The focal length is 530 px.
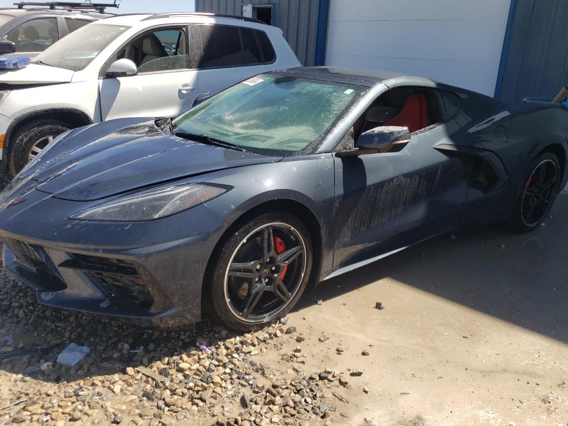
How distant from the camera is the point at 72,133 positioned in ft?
13.2

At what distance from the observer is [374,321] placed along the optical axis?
132 inches

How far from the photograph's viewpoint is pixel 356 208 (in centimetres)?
331

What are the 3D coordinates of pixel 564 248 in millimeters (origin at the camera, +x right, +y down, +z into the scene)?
(2449, 307, 4659)

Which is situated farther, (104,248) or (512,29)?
(512,29)

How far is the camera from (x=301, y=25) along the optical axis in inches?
432

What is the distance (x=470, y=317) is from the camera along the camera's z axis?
3483 mm

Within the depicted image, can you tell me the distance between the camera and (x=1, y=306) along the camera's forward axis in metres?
3.17

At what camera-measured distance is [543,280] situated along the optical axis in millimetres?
4038

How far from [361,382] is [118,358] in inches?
50.0

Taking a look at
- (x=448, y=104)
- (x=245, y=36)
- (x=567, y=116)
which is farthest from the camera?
(x=245, y=36)

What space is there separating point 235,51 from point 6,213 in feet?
13.8

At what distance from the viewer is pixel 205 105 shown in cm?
410

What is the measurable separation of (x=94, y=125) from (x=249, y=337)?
220 centimetres

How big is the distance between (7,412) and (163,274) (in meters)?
0.89

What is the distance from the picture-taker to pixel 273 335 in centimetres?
308

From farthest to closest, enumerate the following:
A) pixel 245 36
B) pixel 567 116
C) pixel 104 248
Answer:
pixel 245 36 → pixel 567 116 → pixel 104 248

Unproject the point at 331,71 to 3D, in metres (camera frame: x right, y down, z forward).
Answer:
(0.36, -1.08, 4.05)

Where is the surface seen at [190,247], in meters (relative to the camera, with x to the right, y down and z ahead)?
(-0.46, 0.17, 2.61)

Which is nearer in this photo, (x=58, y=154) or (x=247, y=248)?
(x=247, y=248)

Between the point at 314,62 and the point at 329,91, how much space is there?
24.3 feet

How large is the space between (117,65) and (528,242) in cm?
428

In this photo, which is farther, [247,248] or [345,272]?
[345,272]
